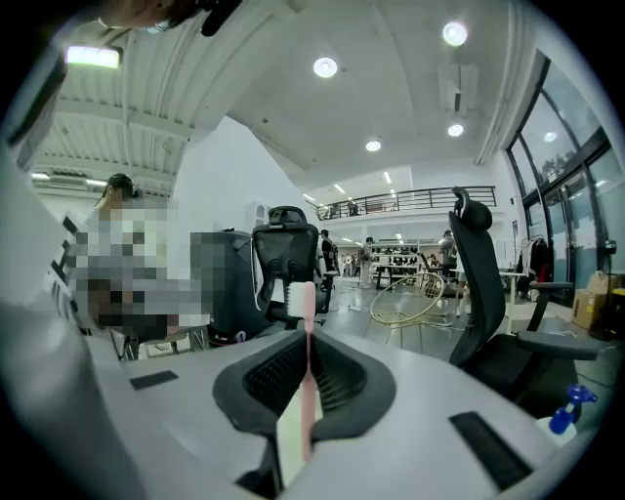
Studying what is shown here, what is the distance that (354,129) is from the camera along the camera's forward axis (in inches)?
155.12

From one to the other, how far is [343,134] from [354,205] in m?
2.73

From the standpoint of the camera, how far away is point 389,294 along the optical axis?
3.42 meters

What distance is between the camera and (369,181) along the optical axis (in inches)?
227.36

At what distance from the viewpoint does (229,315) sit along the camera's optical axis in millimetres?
1094

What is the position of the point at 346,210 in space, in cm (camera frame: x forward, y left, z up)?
(613.7, -144.4, 190.4)

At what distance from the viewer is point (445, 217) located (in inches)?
144.27

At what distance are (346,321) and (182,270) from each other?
1.98m

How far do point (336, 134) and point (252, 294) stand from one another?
5.55m

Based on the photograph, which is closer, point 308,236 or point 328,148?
point 308,236

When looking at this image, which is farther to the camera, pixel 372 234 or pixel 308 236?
pixel 372 234

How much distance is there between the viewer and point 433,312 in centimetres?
199.2

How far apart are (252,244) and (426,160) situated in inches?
257.79

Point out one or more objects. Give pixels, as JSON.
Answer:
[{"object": "toothbrush", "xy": [307, 382]}]

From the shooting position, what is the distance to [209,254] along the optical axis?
1129 millimetres

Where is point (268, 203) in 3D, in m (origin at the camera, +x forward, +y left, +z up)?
(2.791, 0.892, 1.017)

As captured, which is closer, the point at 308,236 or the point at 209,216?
the point at 308,236

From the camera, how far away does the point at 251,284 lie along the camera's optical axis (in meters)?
1.34
